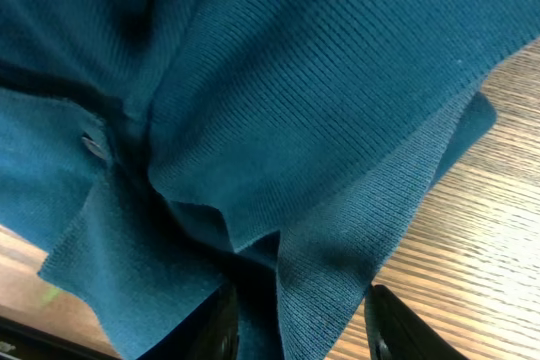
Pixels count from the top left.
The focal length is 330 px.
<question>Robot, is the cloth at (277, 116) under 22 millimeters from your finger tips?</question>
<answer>no</answer>
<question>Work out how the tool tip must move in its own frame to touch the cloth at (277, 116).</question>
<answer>8 millimeters left / 52 millimeters up / 7 millimeters forward</answer>
